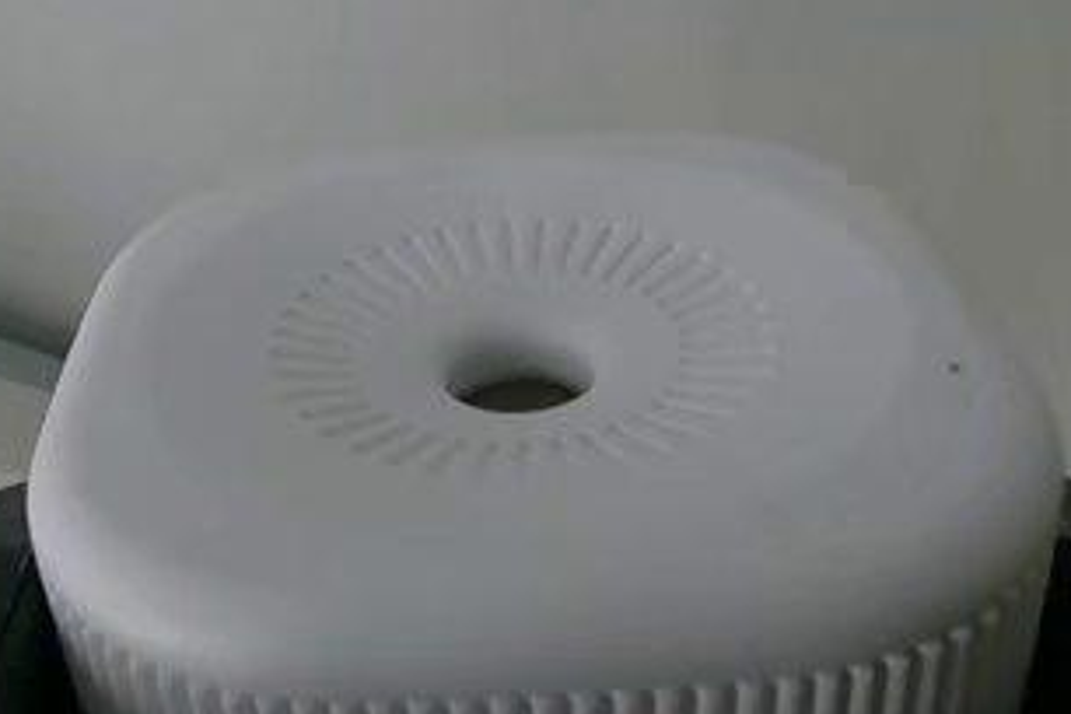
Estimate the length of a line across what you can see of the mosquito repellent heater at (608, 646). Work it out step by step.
Actual span ≈ 5.0 cm
Endpoints: (67, 657), (1033, 638)
Span in the image = √((1033 - 67)² + (657 - 638)²) = 966 px
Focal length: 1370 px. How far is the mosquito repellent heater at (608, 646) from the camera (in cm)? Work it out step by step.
Depth = focal length × actual span / span in the image = 1370 × 5.0 / 966 = 7.1 cm
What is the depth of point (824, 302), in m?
0.08
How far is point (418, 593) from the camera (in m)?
0.06
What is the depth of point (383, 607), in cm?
6.4
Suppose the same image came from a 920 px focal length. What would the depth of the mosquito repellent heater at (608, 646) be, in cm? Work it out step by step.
Depth = focal length × actual span / span in the image = 920 × 5.0 / 966 = 4.8 cm
